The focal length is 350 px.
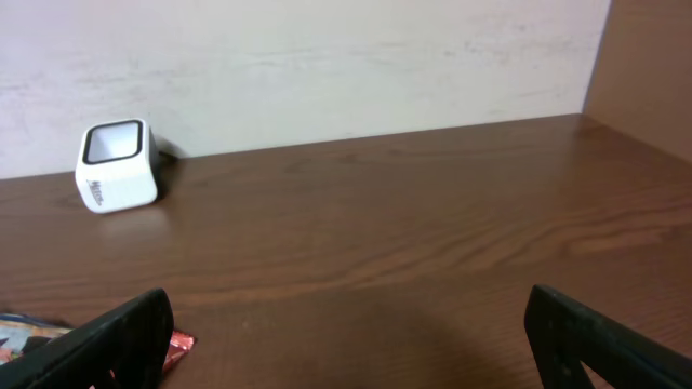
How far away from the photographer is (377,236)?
36.6cm

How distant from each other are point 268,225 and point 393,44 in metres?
0.329

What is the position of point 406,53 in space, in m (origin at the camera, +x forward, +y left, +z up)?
(0.532, -0.096, 0.213)

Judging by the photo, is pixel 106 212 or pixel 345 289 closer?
pixel 345 289

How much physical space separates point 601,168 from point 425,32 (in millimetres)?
303

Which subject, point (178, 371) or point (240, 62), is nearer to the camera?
point (178, 371)

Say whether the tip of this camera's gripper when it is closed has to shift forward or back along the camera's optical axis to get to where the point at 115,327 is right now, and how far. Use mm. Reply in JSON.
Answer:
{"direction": "back", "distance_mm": 22}

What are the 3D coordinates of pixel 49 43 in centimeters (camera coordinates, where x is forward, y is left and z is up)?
(47.6, 40.3, 20.5)

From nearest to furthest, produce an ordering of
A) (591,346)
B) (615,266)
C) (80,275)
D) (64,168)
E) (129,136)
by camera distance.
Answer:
(591,346), (615,266), (80,275), (129,136), (64,168)

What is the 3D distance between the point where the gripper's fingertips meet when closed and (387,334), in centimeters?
19.0

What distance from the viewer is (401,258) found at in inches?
13.16

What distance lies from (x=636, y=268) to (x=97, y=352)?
0.380 metres

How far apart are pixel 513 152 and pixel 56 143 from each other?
694mm

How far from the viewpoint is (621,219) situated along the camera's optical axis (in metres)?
0.354

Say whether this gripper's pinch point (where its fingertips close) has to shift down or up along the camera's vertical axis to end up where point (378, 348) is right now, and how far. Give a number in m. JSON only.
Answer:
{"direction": "down", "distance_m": 0.079}

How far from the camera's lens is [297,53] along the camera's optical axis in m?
0.516

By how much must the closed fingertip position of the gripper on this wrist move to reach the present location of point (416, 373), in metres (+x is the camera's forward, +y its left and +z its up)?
(0.143, -0.051, -0.088)

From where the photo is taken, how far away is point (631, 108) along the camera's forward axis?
20.43 inches

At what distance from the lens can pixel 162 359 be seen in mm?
88

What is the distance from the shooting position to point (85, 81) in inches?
19.87

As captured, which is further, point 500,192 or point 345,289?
point 500,192

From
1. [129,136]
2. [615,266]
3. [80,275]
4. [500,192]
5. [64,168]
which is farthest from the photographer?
[64,168]

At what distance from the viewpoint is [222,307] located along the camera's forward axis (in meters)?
0.303

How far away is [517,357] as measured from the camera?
9.50 inches

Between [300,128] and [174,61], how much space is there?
0.205m

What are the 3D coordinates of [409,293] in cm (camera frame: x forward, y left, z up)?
(29.7, -5.6, -8.5)

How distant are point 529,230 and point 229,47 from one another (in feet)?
1.490
